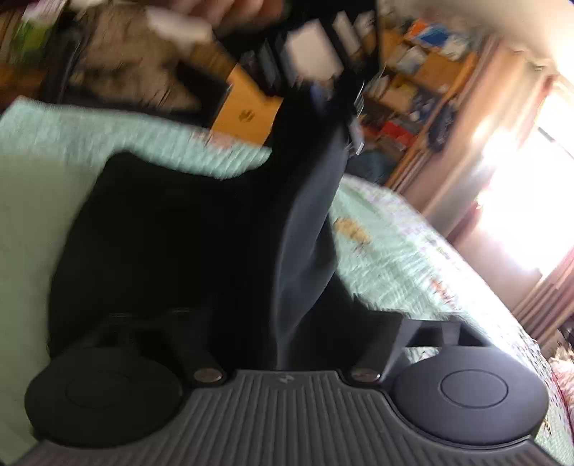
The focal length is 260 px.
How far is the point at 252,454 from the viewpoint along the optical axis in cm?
3.6

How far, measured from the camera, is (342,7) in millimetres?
133

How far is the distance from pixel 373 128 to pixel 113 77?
1.972 metres

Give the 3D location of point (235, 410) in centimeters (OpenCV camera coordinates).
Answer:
(-1.1, 3.7, 4.6)

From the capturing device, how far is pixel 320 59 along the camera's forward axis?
1898mm

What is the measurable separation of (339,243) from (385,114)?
1.992 metres

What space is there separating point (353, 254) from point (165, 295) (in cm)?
37.0

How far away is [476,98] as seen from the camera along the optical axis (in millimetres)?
1697

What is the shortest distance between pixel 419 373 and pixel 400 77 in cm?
250.7

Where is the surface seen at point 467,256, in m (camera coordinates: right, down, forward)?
(1.582, 0.187, 1.938)

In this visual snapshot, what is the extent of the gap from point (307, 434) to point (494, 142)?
2.578m

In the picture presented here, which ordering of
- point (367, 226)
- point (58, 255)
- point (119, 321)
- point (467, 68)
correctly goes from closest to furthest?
point (119, 321) → point (58, 255) → point (367, 226) → point (467, 68)

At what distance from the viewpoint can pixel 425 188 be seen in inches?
80.75

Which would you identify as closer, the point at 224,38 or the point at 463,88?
the point at 224,38

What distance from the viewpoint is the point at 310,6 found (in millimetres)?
139

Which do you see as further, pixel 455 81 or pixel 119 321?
pixel 455 81

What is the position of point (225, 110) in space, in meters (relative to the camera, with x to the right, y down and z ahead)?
(-0.289, -0.592, 1.164)

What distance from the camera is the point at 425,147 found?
1.946 m

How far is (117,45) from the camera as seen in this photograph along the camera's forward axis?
689 millimetres

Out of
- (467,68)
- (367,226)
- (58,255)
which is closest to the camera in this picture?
(58,255)

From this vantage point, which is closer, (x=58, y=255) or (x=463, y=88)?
(x=58, y=255)

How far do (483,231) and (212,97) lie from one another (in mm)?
2255

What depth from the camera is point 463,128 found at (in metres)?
1.811
